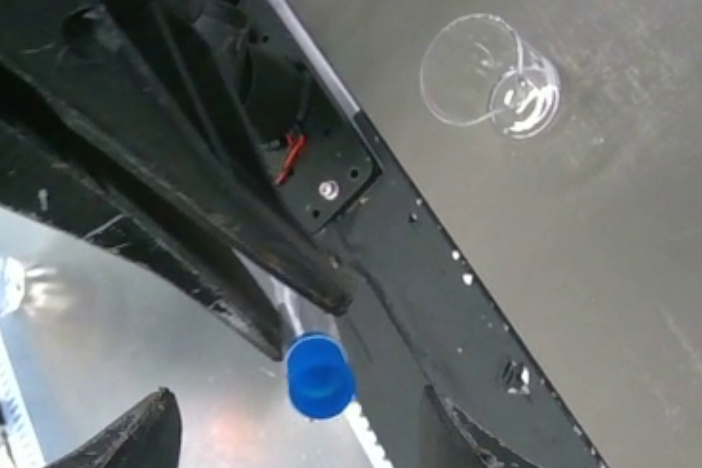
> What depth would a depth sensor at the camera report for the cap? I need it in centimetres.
14.1
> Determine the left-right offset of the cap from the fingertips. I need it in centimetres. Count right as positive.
+0.4
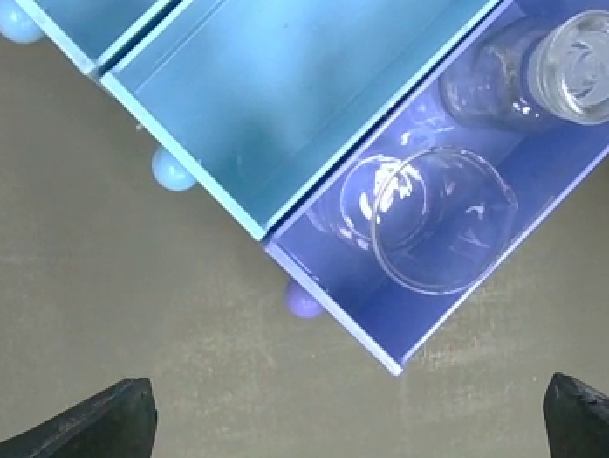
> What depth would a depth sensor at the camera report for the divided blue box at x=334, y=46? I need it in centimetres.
30.4
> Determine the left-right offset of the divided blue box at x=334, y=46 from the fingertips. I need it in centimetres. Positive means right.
-0.7
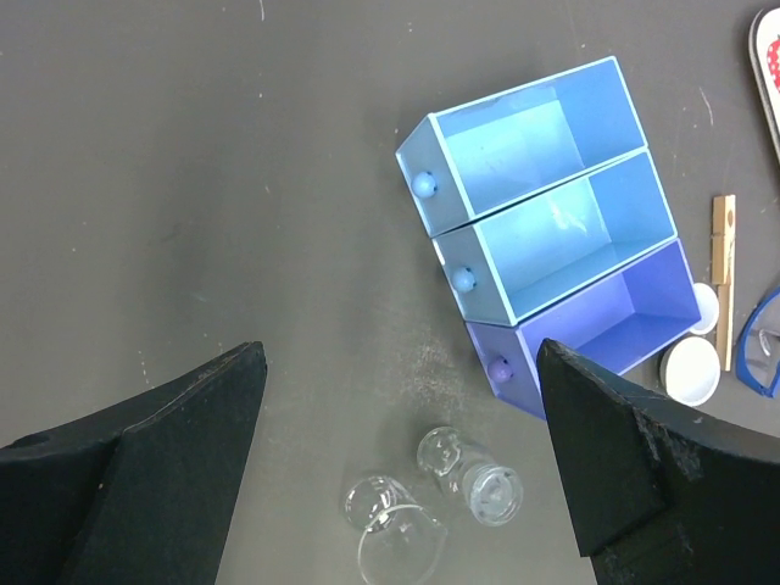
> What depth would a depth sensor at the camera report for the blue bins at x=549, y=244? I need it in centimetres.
41.7
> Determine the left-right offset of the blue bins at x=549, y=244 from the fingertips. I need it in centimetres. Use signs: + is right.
+13.1
